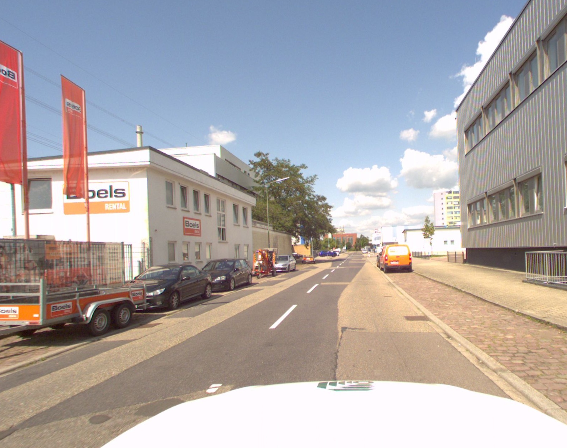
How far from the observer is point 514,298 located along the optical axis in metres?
8.36

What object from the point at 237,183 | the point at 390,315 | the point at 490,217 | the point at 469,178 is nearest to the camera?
the point at 390,315

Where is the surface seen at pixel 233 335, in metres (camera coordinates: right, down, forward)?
(-0.94, 2.21, 7.02)

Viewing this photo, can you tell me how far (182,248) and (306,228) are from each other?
26885 millimetres

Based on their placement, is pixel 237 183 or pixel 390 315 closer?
pixel 390 315

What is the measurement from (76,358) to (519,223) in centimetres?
1609

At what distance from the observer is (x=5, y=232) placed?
1841 centimetres

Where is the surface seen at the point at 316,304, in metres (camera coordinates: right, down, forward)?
(1.03, 2.39, 10.21)

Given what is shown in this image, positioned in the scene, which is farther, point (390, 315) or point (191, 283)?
point (191, 283)

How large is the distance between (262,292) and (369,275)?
793cm

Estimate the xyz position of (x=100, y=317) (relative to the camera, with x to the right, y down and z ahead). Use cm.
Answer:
(-376, 198, 790)

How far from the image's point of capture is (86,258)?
1350 cm

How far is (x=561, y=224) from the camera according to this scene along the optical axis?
1077 cm

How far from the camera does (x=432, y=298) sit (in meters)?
10.3

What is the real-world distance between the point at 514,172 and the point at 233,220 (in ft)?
61.9

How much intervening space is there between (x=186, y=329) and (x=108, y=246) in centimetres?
774

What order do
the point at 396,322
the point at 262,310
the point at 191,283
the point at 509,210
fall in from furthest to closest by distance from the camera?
1. the point at 509,210
2. the point at 191,283
3. the point at 262,310
4. the point at 396,322

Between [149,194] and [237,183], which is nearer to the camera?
[149,194]

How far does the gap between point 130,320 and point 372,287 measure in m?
9.01

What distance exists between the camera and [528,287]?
9.79 m

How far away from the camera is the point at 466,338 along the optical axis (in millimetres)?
5686

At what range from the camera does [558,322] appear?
5670mm

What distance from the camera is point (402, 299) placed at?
10548 millimetres
